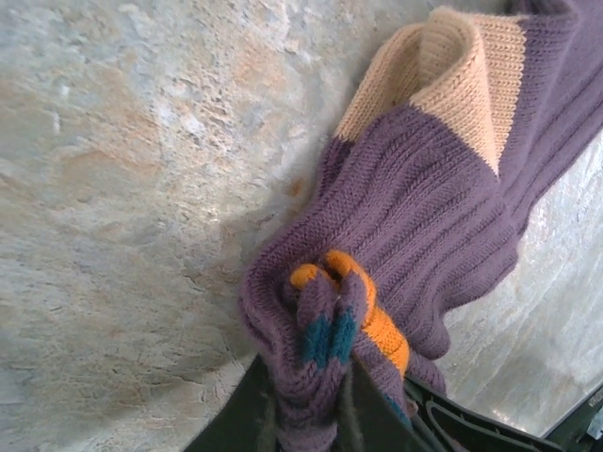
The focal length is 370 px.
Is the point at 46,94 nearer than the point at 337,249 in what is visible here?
Yes

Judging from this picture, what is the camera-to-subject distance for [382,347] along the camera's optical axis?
96 millimetres

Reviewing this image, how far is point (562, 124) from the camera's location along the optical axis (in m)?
0.136

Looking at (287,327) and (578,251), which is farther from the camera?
(578,251)

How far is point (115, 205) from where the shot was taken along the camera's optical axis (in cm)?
7.2

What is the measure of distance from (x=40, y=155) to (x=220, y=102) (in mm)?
34

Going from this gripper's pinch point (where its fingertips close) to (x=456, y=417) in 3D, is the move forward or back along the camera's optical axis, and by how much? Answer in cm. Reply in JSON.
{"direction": "forward", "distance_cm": 2.4}

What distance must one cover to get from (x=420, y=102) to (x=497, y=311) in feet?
0.461

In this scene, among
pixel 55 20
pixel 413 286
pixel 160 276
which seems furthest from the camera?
pixel 413 286

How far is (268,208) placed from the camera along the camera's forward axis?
91 millimetres

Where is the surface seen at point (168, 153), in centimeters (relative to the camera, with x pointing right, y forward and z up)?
(-2.7, 7.5, 1.5)

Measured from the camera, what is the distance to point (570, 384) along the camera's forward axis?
30.3 cm

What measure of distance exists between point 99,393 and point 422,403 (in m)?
0.091

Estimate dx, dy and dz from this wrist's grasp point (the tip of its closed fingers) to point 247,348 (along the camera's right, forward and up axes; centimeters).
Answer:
(-1.6, 0.6, 0.0)

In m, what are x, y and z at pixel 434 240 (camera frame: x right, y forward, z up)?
(0.039, 0.107, -0.004)

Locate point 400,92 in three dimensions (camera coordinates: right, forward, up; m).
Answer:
(0.026, 0.094, 0.034)

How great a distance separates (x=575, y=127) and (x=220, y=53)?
0.455ft

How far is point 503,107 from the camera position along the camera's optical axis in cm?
9.7

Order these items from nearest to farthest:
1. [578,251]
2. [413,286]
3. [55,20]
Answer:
[55,20]
[413,286]
[578,251]

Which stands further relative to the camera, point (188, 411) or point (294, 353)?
point (188, 411)

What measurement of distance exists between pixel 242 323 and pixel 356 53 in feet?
0.234

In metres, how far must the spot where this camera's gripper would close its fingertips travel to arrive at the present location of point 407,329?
0.040

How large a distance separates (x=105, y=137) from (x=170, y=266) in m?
0.030

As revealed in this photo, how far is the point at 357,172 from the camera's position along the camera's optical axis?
9.1cm

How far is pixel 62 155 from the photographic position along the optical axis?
0.065m

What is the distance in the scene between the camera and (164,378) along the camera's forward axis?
0.294ft

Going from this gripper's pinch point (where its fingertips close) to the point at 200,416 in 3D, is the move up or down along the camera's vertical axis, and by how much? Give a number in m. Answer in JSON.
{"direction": "down", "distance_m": 0.018}
